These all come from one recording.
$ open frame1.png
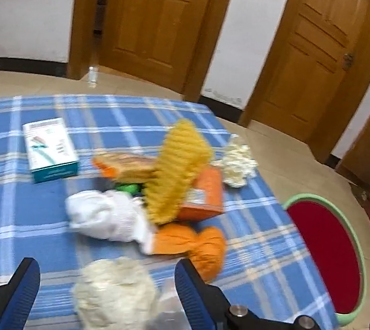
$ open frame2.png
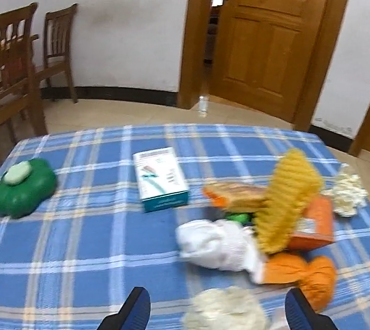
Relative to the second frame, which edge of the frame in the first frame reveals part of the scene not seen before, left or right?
right
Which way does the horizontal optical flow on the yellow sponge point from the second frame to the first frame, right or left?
left
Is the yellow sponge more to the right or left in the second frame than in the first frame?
right
